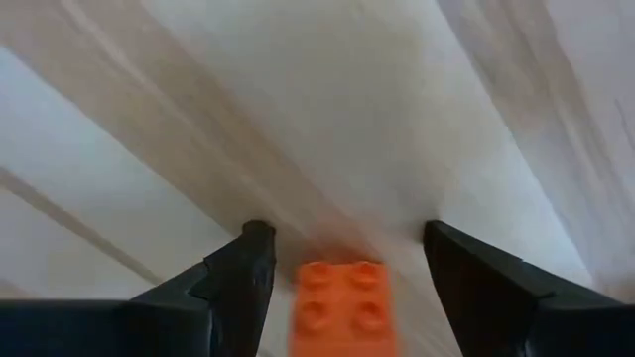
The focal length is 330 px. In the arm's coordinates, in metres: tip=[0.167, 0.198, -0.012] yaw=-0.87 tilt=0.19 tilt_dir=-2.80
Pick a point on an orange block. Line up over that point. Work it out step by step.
Orange block: pixel (342, 317)
Spot straight below the gripper: (355, 237)
Offset right in the image ≈ -0.003 m
Offset up in the image ≈ -0.008 m
Image right, in the arm's axes = (cos(yaw), sin(yaw)) = (cos(-0.87), sin(-0.87)) = (0.645, -0.764)
Image up, in the arm's axes = (-sin(yaw), cos(yaw)) = (0.764, 0.645)
Move = offset right × image right + offset up × image up = -0.003 × (0.645, -0.764) + (-0.008) × (0.764, 0.645) = (-0.008, -0.003) m
Target = tip + move = (0.167, 0.198) + (-0.008, -0.003) = (0.159, 0.195) m
Length of the move = √((-0.008)² + (-0.003)²) = 0.009 m
Already lined up (within 0.02 m)? 0.009 < 0.02, so yes
